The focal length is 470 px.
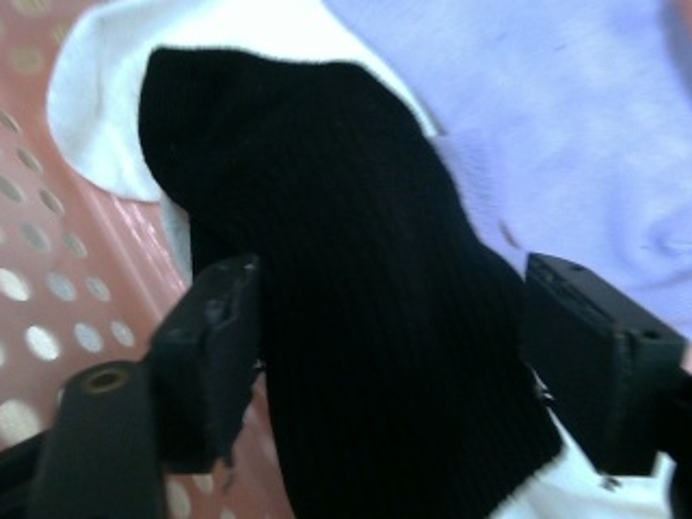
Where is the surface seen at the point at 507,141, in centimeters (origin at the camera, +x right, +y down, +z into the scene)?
(5.1, -3.7, 14.8)

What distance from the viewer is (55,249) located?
0.128m

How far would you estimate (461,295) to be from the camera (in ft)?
0.314

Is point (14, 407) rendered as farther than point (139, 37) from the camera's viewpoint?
No

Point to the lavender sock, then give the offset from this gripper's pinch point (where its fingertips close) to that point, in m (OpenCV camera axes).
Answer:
(587,141), offset (0.066, -0.044, 0.034)

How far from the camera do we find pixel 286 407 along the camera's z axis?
0.092 metres

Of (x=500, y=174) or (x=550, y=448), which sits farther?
(x=500, y=174)

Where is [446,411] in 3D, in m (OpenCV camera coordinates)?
(0.019, 0.029, 0.089)

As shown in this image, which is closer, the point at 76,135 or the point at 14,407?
the point at 14,407

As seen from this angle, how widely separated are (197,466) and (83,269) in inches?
3.53

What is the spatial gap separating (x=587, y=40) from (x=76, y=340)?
0.561 feet

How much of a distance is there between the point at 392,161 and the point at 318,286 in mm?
33

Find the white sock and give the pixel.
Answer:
(111, 89)

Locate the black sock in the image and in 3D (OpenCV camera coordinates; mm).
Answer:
[347, 284], at (0, 5, 88)

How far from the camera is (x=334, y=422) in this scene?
0.089 metres

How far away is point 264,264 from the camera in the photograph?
9.4cm

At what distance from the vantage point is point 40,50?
14.1 centimetres

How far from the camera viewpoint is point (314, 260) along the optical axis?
3.56 inches

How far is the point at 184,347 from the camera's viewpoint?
0.219ft

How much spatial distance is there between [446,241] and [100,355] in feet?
0.300
